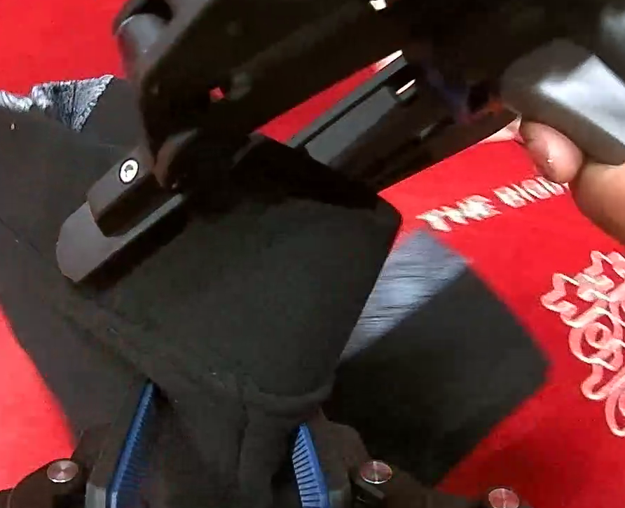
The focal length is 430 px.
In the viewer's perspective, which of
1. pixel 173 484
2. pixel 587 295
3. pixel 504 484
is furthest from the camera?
pixel 587 295

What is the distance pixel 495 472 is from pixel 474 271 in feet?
0.62

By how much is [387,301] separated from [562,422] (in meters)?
0.19

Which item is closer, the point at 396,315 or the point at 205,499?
the point at 205,499

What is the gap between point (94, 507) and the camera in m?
0.07

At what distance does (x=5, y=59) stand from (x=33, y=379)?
0.946 ft

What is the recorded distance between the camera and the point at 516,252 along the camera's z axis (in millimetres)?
425

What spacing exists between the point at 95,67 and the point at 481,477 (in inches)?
17.55

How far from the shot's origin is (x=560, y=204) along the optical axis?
1.590 ft

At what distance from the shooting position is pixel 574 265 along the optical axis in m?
0.42

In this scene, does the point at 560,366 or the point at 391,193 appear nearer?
the point at 560,366

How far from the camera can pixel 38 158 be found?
4.24 inches

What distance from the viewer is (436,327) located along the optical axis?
34.8 centimetres

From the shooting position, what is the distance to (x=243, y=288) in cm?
10.2

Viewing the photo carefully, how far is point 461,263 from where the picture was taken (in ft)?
1.32

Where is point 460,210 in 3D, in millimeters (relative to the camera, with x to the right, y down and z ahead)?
(167, -49, 464)

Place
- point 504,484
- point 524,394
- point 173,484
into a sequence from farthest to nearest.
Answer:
point 524,394 → point 504,484 → point 173,484

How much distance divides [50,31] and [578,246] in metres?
0.57

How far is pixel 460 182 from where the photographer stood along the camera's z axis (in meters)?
0.50

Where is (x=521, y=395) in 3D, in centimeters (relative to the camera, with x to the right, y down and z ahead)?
(17.9, 11.1, 31.7)

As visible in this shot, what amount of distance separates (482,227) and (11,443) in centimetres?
50.1

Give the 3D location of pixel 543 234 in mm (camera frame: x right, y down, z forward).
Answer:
(267, -25, 446)
